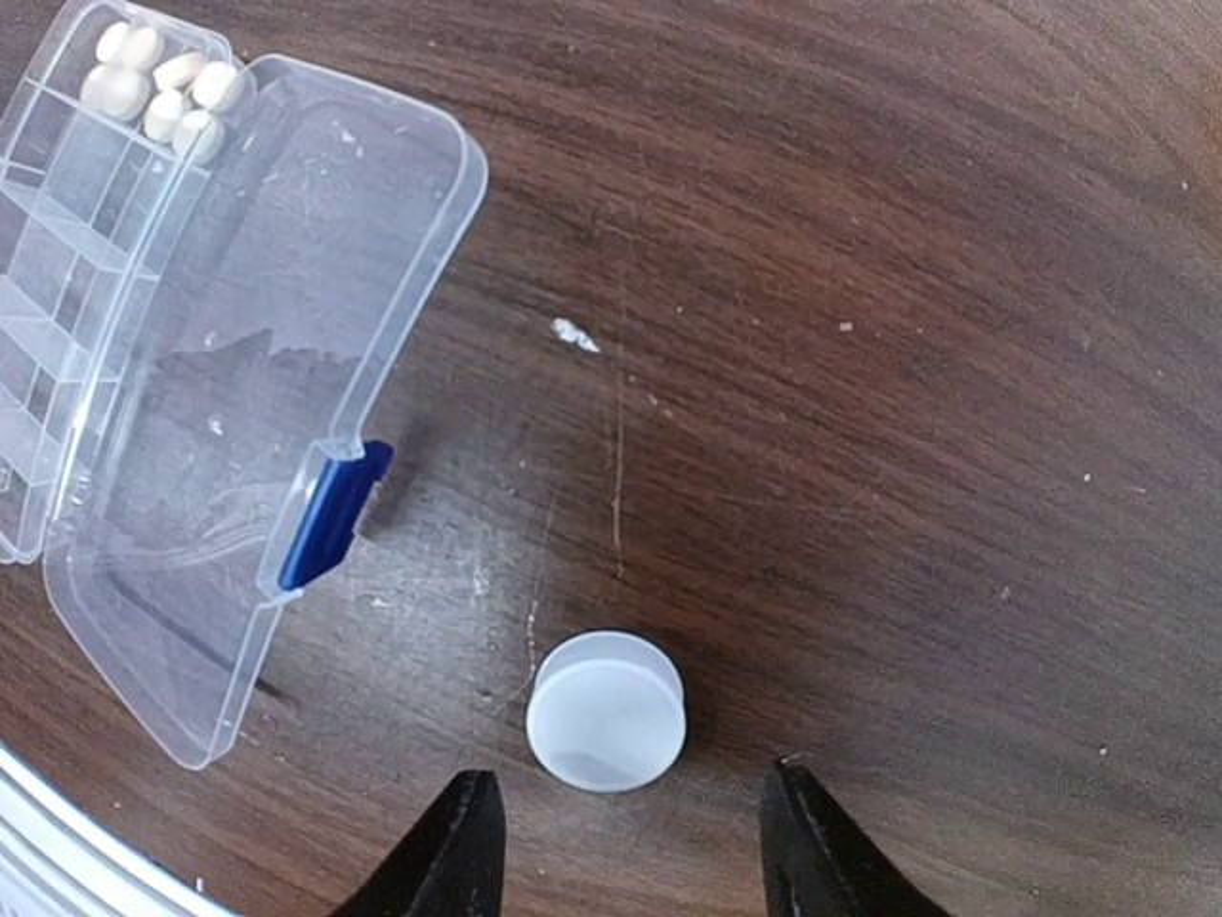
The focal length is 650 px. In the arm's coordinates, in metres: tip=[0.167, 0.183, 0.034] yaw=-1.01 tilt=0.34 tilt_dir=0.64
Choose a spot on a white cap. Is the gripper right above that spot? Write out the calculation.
White cap: at (604, 715)
Where the gripper would land: (633, 753)
Error right in the image ≈ -0.005 m
Error up in the image ≈ 0.008 m
Image right, in the arm's axes = (cos(yaw), sin(yaw)) = (cos(-1.01), sin(-1.01)) = (0.532, -0.847)
Image up, in the arm's axes = (-sin(yaw), cos(yaw)) = (0.847, 0.532)
Move = error right × image right + error up × image up = -0.005 × (0.532, -0.847) + 0.008 × (0.847, 0.532) = (0.004, 0.008) m
Target = tip + move = (0.167, 0.183) + (0.004, 0.008) = (0.171, 0.191) m
Length of the move = √(0.004² + 0.008²) = 0.009 m
Lined up (within 0.02 m)? 0.009 < 0.02, so yes
